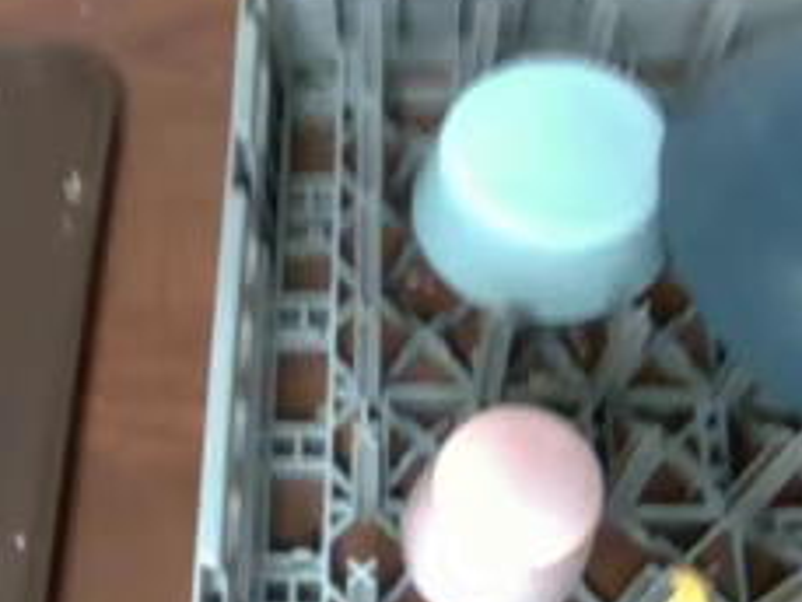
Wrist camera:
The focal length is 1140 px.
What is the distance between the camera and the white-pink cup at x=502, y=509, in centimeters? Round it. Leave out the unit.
38
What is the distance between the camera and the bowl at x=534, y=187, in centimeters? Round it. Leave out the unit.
46
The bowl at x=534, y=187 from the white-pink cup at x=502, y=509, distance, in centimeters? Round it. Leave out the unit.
15
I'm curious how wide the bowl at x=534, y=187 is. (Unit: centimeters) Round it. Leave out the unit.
10
